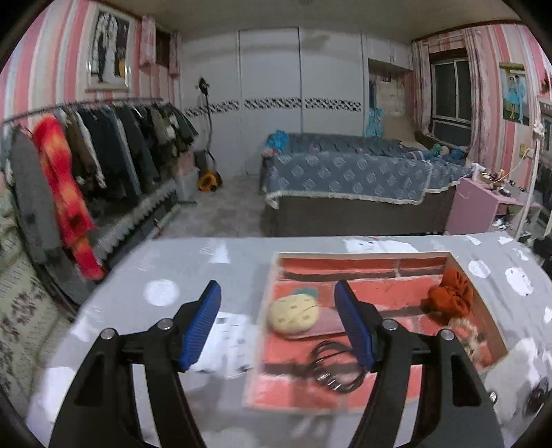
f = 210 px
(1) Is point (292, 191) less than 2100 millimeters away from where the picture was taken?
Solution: yes
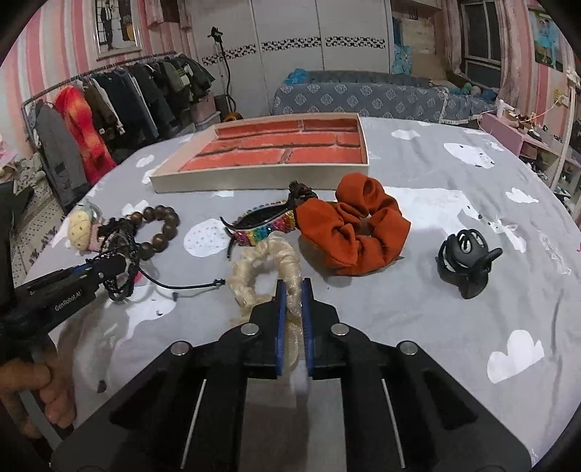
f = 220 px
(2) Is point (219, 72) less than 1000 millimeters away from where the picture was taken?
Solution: no
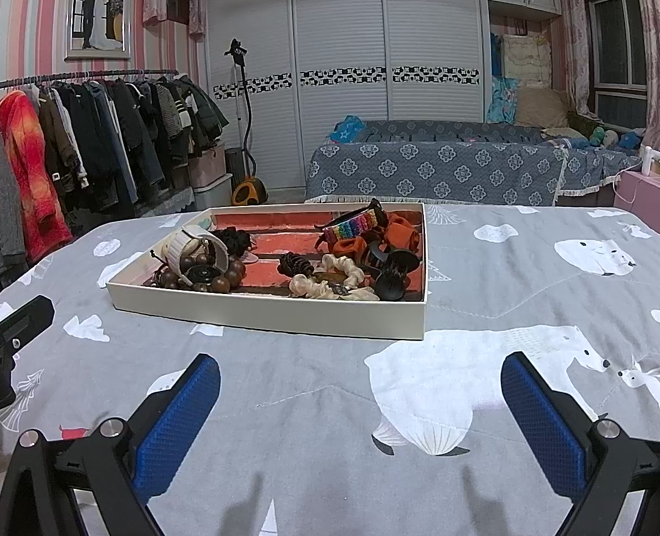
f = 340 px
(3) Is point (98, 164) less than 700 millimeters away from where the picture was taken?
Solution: no
